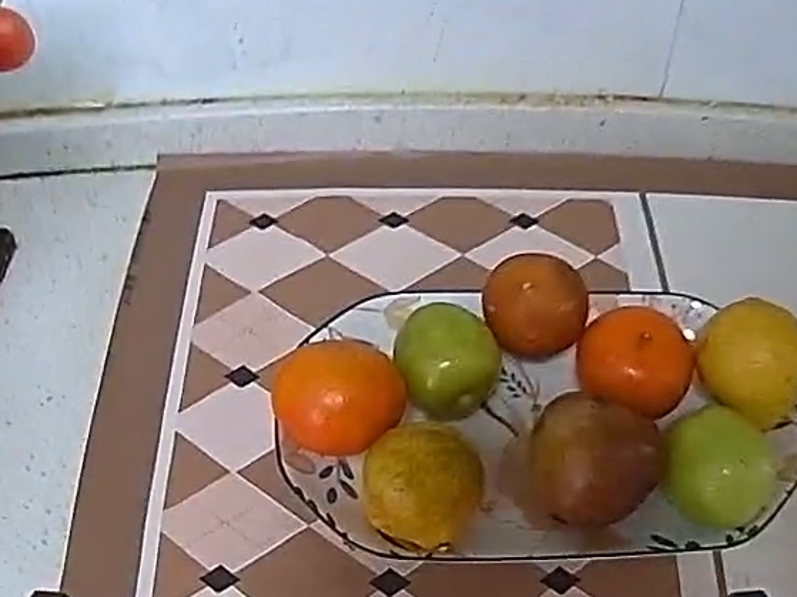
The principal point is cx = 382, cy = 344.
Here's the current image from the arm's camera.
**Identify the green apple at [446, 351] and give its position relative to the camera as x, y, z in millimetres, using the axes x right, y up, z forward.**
(25, 3, 425)

